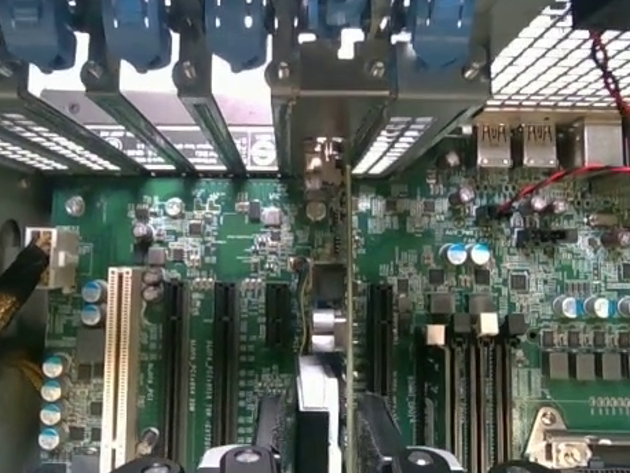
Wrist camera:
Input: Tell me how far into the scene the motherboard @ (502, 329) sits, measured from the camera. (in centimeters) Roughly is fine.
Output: 21 cm
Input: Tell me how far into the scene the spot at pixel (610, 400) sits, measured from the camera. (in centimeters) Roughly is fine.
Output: 23 cm
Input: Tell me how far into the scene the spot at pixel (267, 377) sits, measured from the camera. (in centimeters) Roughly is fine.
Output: 22 cm
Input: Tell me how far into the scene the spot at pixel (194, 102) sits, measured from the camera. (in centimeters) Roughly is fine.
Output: 12 cm
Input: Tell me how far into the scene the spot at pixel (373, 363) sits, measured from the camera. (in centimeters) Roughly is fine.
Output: 22 cm
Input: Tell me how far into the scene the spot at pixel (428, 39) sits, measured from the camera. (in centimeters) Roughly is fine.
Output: 10 cm
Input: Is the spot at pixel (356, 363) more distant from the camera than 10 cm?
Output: yes
